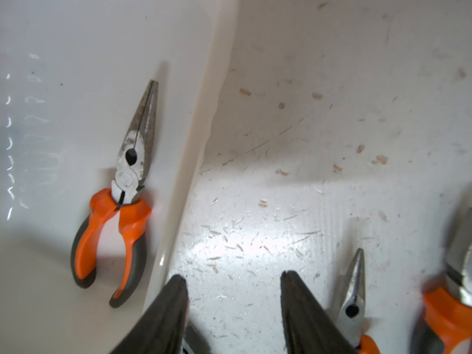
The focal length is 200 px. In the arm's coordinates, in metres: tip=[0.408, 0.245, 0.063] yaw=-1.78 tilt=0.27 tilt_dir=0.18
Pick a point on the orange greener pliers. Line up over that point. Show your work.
Orange greener pliers: at (114, 199)
Where the gripper would land: (237, 231)
Error right in the picture ≈ -0.085 m
Error up in the picture ≈ 0.023 m
Picture right, in the arm's axes = (cos(yaw), sin(yaw)) = (cos(-1.78), sin(-1.78)) = (-0.208, -0.978)
Picture up, in the arm's axes = (-sin(yaw), cos(yaw)) = (0.978, -0.208)
Move = error right · picture right + error up · picture up = -0.085 · (-0.208, -0.978) + 0.023 · (0.978, -0.208) = (0.040, 0.078) m
Target = tip + move = (0.408, 0.245) + (0.040, 0.078) = (0.448, 0.323) m
Distance to move = √(0.040² + 0.078²) = 0.088 m
Lined up before moving (within 0.02 m)? 0.088 ≥ 0.02, so no
